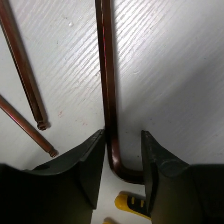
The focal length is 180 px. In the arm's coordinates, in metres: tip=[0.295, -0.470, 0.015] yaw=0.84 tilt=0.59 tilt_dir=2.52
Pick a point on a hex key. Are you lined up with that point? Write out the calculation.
Hex key: pixel (106, 70)
Spot straight below the gripper: (123, 132)
Offset right in the picture ≈ -0.012 m
Offset up in the picture ≈ 0.051 m
Picture right, in the arm's axes = (cos(yaw), sin(yaw)) = (cos(0.84), sin(0.84)) = (0.667, 0.745)
Picture up, in the arm's axes = (-sin(yaw), cos(yaw)) = (-0.745, 0.667)
Move = offset right × picture right + offset up × picture up = -0.012 × (0.667, 0.745) + 0.051 × (-0.745, 0.667) = (-0.046, 0.025) m
Goal = tip + move = (0.295, -0.470) + (-0.046, 0.025) = (0.249, -0.445) m
Distance to move = √((-0.046)² + 0.025²) = 0.052 m
Lined up (within 0.02 m)? 0.052 ≥ 0.02, so no
